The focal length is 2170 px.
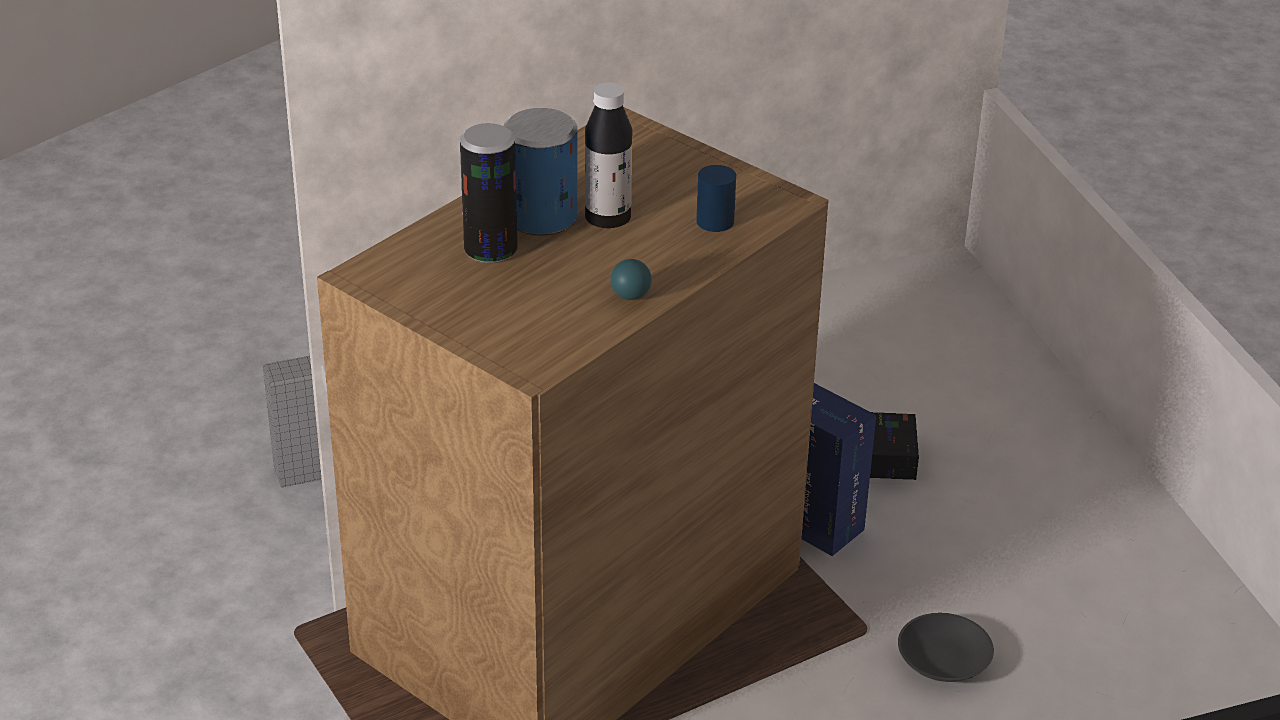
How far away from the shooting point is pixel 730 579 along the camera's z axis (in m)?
2.43

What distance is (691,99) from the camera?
281.2cm

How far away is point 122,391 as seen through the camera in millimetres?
4120

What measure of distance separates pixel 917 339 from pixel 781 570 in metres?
0.53

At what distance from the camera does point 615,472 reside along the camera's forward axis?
7.026 feet

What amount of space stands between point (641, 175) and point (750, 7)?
1.816 ft

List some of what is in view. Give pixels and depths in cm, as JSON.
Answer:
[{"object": "can", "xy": [545, 170], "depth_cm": 214.3}, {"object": "cylinder", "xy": [716, 198], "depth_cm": 218.0}]

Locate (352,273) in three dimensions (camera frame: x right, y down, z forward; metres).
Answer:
(-0.282, -0.085, 2.135)

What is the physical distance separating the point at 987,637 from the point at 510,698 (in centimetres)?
55.9

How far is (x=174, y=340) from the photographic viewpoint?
13.951 ft

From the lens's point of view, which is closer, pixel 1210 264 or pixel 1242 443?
pixel 1242 443

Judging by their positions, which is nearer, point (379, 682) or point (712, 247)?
point (712, 247)

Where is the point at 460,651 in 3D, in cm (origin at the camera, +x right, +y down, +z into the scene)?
(-18.8, 30.5, 227.1)

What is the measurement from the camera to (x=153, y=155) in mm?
4801

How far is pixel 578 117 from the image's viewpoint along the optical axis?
277.1cm

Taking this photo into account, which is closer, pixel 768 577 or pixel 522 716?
pixel 522 716

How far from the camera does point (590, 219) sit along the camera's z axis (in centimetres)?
220.9

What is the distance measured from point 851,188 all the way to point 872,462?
1.555ft
